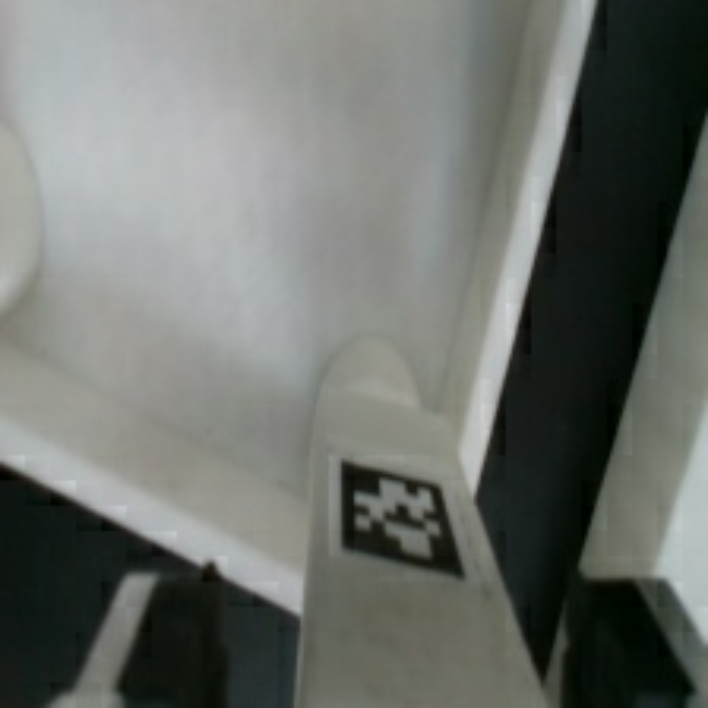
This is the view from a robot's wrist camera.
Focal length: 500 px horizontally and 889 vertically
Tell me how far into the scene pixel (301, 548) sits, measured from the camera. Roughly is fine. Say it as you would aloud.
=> Fourteen centimetres.
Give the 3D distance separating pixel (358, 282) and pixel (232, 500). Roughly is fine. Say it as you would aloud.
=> Five centimetres.
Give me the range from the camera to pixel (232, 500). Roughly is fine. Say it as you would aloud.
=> Fourteen centimetres.
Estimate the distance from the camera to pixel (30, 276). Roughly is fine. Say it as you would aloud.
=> Fourteen centimetres.
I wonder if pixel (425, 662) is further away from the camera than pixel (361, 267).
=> No.
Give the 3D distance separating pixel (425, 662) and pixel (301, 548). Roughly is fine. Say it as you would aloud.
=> Eight centimetres.
